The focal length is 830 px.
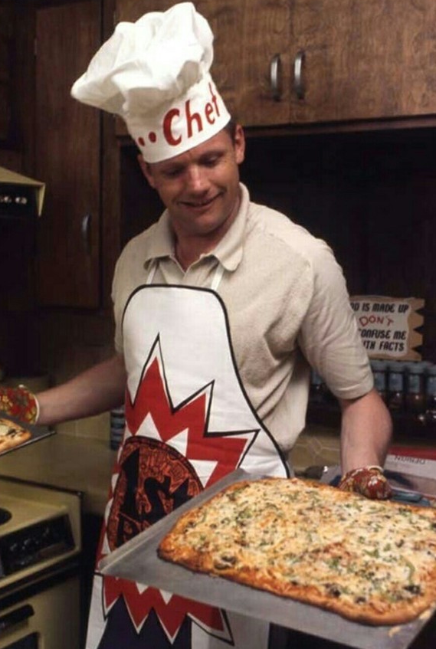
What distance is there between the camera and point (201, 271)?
1573 millimetres

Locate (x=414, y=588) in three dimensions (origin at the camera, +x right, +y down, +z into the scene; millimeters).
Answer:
(255, 342, 1083)

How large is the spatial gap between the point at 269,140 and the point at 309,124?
5.9 inches

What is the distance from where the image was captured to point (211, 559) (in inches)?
46.7

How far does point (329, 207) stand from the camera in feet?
7.65

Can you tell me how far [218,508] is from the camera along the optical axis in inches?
52.4

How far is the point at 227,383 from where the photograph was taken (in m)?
1.51

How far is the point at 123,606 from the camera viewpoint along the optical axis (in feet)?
5.16

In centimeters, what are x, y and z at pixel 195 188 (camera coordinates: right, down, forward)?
(-4, -24, 148)

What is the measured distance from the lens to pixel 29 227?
234cm

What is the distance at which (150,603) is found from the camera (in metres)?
1.53

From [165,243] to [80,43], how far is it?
0.85 m

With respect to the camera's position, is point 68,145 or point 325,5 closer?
point 325,5

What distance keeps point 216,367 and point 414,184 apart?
0.97m

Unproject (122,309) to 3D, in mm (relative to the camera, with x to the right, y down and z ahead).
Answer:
(-195, -32, 1709)

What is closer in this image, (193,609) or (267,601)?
(267,601)

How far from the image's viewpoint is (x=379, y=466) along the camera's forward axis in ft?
4.71

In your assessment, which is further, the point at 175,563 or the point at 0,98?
the point at 0,98

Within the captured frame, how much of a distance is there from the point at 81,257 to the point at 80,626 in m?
0.94

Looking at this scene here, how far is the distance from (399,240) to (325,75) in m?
0.59

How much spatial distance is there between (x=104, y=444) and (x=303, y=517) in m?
1.33

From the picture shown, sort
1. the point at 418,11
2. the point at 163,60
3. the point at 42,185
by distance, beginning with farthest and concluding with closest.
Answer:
the point at 42,185 > the point at 418,11 > the point at 163,60

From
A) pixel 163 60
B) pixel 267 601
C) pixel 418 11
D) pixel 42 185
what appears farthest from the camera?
pixel 42 185
